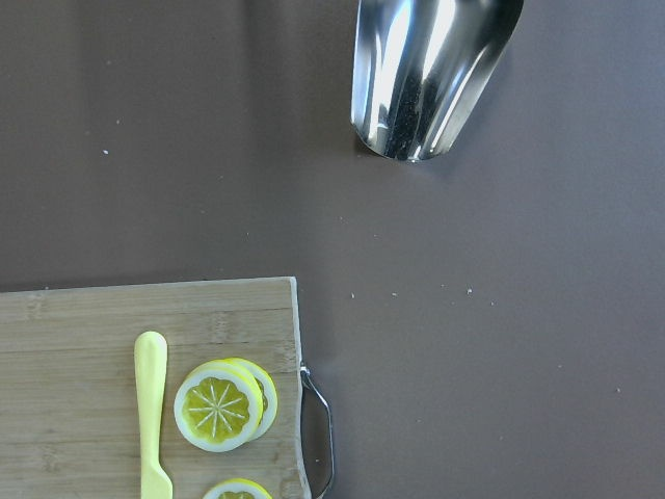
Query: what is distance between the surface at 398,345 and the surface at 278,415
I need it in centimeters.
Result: 9.7 cm
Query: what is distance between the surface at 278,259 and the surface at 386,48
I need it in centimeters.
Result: 15.8 cm
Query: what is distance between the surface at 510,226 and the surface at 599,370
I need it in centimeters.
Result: 11.7 cm
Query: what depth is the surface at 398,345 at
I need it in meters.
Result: 0.341 m
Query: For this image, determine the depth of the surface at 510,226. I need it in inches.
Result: 13.1 in
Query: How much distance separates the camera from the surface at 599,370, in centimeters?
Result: 33.2 cm
